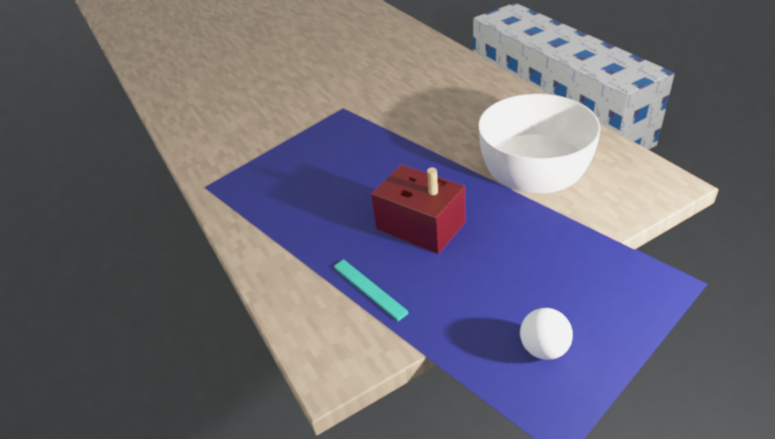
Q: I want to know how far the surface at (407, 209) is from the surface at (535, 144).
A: roughly 306 millimeters
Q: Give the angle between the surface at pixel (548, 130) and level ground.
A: roughly 70 deg
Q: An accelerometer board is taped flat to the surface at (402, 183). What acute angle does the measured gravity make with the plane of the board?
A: roughly 89 deg
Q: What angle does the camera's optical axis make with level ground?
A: roughly 41 deg
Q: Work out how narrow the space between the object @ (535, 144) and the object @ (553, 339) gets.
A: roughly 245 millimeters
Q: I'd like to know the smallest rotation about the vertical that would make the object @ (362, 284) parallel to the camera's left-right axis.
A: roughly 49 deg
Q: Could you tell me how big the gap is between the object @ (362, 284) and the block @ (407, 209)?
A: roughly 77 millimeters
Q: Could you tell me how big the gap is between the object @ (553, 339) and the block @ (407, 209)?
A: roughly 172 millimeters
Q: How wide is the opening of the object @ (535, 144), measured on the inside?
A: roughly 176 millimeters
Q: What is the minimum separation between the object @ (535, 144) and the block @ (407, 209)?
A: roughly 88 millimeters
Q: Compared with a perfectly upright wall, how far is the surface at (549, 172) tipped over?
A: roughly 6 deg
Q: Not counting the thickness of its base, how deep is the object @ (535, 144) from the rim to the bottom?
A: roughly 69 millimeters
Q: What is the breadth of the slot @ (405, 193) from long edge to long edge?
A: roughly 12 millimeters
